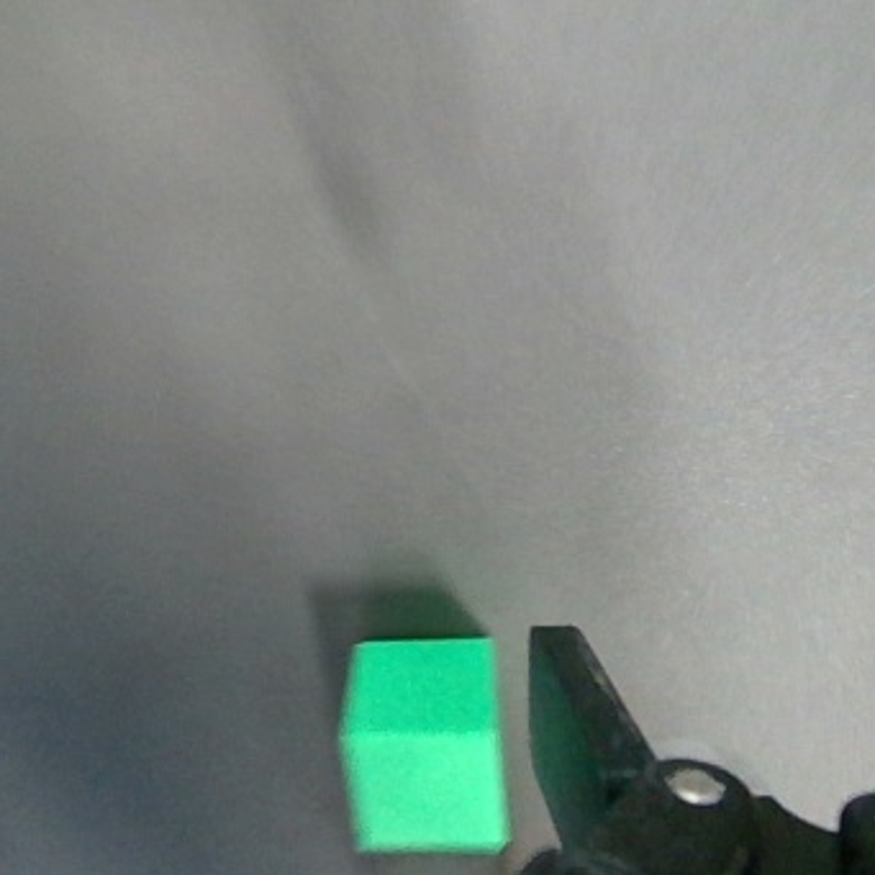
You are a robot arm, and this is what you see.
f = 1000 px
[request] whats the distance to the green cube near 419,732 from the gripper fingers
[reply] 77 millimeters.
